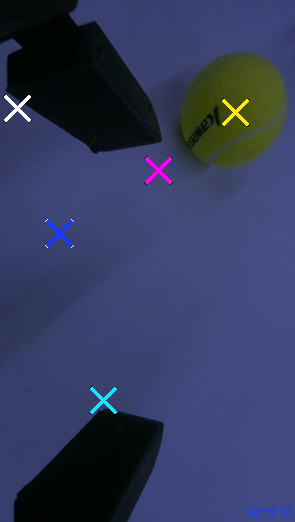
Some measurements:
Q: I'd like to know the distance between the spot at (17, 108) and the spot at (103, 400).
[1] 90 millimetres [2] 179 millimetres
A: [2]
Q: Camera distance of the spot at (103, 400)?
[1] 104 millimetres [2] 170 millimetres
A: [2]
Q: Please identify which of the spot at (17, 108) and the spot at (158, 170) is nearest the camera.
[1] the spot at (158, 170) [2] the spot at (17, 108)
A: [2]
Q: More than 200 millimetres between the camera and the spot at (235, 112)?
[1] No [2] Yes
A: [1]
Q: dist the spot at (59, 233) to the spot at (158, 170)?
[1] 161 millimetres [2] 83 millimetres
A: [2]
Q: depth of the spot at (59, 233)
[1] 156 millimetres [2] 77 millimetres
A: [1]
